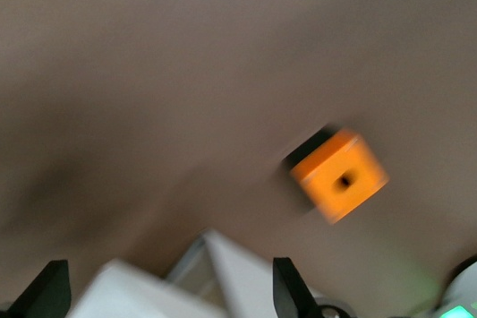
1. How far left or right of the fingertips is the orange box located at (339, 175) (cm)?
18.2 cm to the right
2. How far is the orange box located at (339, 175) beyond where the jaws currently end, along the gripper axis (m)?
0.237 m
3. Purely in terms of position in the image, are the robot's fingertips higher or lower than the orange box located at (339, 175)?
lower
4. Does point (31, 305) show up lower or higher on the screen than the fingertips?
lower
